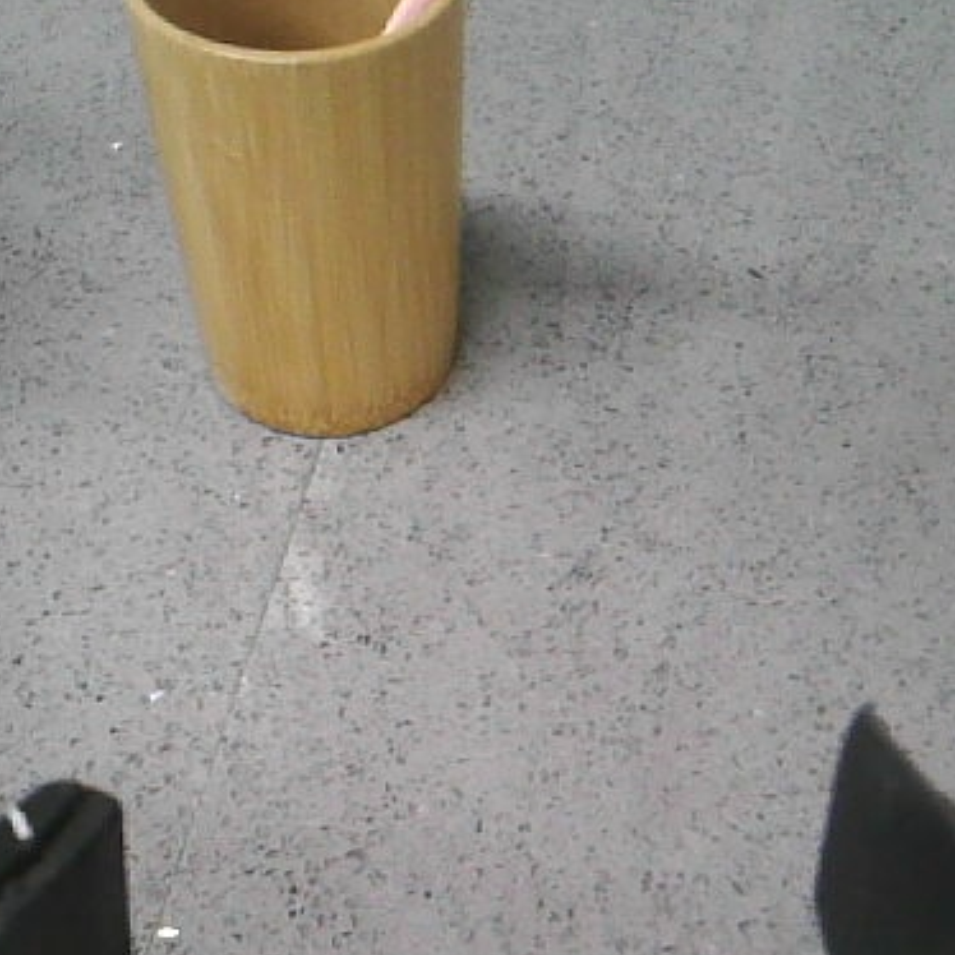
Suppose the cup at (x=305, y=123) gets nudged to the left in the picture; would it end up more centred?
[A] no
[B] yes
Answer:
[A] no
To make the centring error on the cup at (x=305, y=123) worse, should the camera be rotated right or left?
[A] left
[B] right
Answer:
[B] right
